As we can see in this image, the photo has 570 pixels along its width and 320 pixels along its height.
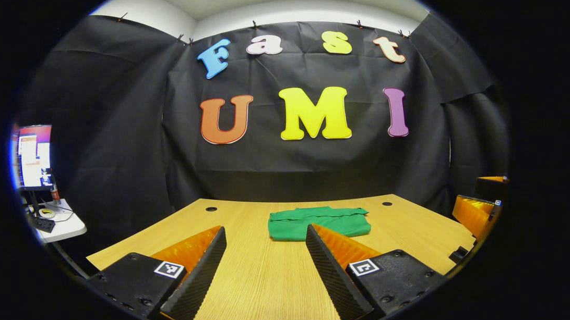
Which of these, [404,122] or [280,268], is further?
[404,122]

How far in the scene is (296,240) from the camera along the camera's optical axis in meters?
0.44

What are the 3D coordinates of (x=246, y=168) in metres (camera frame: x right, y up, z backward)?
(-0.179, -0.043, -0.764)

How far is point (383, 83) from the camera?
70.9 cm

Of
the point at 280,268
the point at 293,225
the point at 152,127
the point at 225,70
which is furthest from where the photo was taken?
the point at 225,70

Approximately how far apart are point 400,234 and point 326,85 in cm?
79.3

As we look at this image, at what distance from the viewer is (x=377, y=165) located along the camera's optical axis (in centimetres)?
74.0

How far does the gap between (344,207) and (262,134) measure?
536 millimetres

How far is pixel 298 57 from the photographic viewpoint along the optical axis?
0.77m

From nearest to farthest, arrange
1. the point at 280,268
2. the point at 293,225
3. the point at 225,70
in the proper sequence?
the point at 280,268 < the point at 293,225 < the point at 225,70

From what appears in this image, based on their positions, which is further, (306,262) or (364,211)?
(364,211)

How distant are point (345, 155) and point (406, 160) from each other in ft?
1.23

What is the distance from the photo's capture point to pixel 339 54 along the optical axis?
0.75 m

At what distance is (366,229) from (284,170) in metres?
0.45

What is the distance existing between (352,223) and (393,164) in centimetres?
45.7

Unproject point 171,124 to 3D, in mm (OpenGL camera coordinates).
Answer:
(-617, 229, -749)

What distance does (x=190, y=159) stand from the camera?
767 millimetres

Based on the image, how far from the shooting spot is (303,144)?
754 mm

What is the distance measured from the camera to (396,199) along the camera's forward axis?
69.9 cm

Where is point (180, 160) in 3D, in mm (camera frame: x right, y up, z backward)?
(-568, -1, -783)

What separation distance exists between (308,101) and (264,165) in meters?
0.41

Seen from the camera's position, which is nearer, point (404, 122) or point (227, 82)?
point (404, 122)

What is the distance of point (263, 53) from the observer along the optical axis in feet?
2.55
